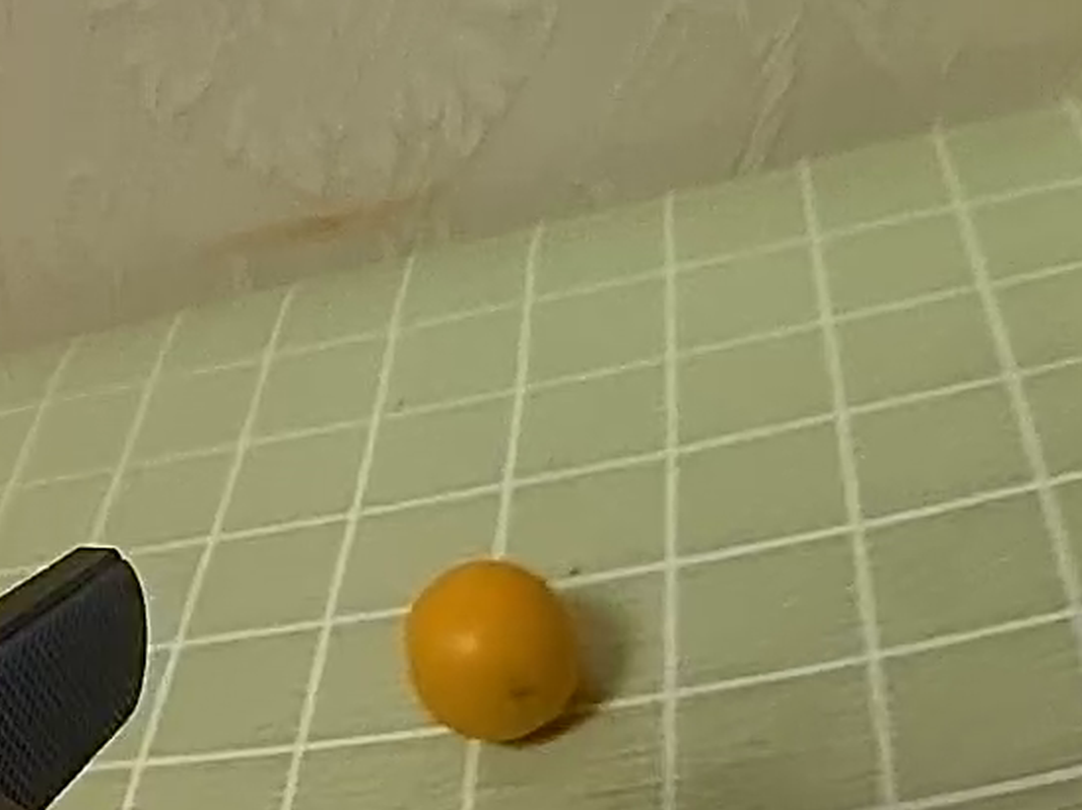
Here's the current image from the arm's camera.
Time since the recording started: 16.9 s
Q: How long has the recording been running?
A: The recording has been running for 16.9 s.
Q: I'm about to grab the kumquat located at (491, 647). How wide is it?
A: 32mm
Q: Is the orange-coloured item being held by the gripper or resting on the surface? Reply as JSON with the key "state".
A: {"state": "resting on the surface"}
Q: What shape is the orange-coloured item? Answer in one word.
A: Round
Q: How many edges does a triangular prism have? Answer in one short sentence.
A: A triangular prism has nine edges.
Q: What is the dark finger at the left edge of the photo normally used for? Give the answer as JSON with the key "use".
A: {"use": "gripping objects"}
